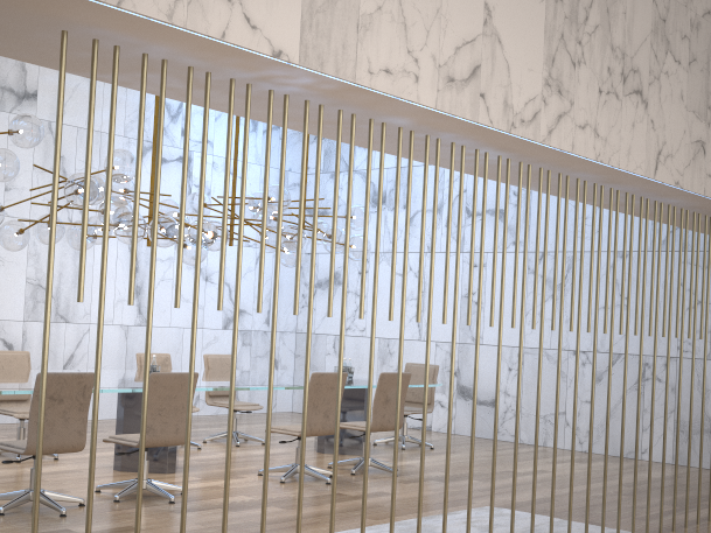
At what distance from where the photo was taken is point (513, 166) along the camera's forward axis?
6.73 m

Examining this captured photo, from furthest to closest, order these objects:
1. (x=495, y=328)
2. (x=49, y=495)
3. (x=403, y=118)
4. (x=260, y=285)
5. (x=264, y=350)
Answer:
1. (x=264, y=350)
2. (x=495, y=328)
3. (x=49, y=495)
4. (x=403, y=118)
5. (x=260, y=285)

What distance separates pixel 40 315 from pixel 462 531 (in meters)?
7.08

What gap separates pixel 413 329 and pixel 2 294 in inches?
227

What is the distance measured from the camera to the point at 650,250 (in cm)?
1279

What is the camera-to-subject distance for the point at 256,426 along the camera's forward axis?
45.0 feet

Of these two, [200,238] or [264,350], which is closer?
[200,238]

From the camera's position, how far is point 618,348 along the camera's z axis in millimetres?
12943

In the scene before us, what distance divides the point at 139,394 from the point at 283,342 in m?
6.89

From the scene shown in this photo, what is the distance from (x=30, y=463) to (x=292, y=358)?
724 centimetres

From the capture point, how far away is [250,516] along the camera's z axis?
746 cm

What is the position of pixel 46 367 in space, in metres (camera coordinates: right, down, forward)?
(-1.11, 0.37, 3.64)

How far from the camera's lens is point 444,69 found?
5.12 meters

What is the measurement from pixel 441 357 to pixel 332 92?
10.0 meters

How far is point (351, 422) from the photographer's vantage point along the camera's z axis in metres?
10.3

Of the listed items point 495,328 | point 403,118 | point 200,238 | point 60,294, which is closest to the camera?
point 200,238

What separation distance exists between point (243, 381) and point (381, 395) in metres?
1.33

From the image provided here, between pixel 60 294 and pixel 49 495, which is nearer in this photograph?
pixel 49 495

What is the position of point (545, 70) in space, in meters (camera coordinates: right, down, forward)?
(1.05, -1.09, 5.90)

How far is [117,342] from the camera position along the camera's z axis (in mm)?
13476

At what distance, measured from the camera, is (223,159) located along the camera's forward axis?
14985mm

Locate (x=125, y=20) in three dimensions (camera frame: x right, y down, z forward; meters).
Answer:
(-0.84, -0.90, 3.73)

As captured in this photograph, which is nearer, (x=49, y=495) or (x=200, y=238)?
(x=200, y=238)
